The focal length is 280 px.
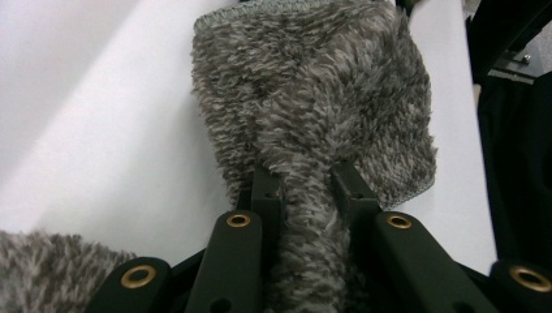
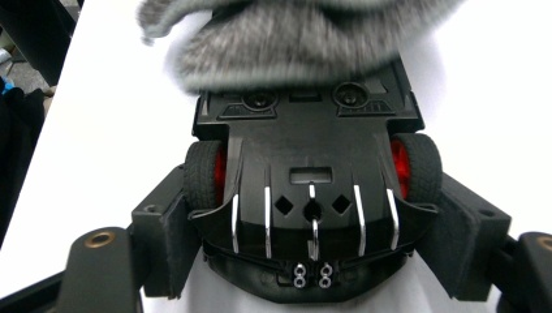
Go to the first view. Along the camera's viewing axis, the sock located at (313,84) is 90 mm out.
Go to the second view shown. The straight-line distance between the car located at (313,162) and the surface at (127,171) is 82 mm.
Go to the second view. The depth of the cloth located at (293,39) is 91 mm.
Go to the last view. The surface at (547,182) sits 110 mm from the camera.
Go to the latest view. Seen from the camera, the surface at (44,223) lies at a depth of 105 mm.
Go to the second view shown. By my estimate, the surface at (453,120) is 124 mm from the camera.
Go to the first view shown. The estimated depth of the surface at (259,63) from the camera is 112 mm.
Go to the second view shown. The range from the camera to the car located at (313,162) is 72 mm.
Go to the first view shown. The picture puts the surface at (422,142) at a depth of 111 mm.
